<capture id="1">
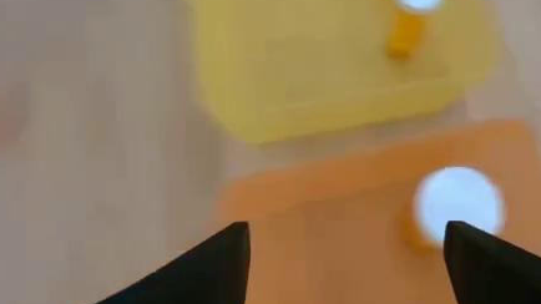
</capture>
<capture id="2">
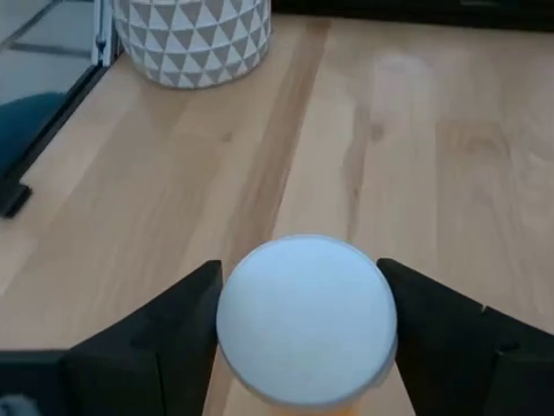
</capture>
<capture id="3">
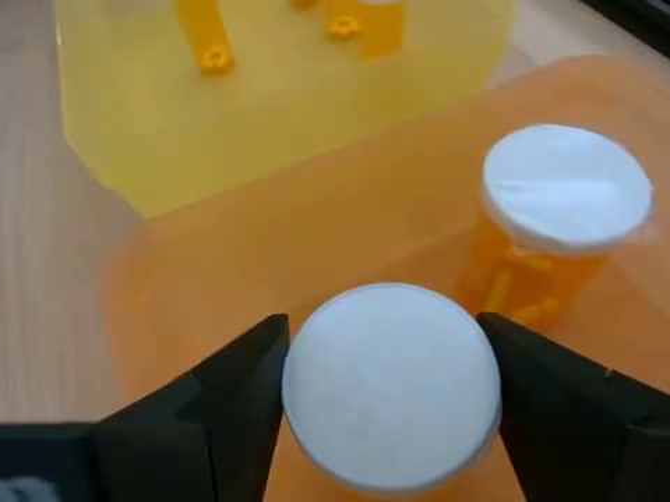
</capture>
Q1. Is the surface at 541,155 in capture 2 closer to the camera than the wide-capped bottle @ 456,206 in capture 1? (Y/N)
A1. N

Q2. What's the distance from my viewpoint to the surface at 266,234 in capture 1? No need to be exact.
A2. about 11 inches

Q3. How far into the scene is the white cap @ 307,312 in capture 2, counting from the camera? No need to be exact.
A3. about 4 inches

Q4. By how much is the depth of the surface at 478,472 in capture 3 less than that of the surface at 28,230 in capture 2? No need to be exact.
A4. 3 inches

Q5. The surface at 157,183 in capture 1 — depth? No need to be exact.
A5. about 12 inches

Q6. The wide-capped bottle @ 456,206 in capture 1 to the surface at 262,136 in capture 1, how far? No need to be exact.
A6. about 5 inches

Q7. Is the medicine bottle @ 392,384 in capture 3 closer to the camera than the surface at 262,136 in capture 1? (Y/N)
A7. Y

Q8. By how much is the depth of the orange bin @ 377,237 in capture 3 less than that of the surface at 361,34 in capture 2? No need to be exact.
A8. 6 inches

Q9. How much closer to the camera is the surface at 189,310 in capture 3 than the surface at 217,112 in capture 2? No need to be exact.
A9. 4 inches

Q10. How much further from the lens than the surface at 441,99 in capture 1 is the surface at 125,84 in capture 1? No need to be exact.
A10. about 2 inches

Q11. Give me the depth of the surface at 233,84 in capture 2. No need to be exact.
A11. about 12 inches

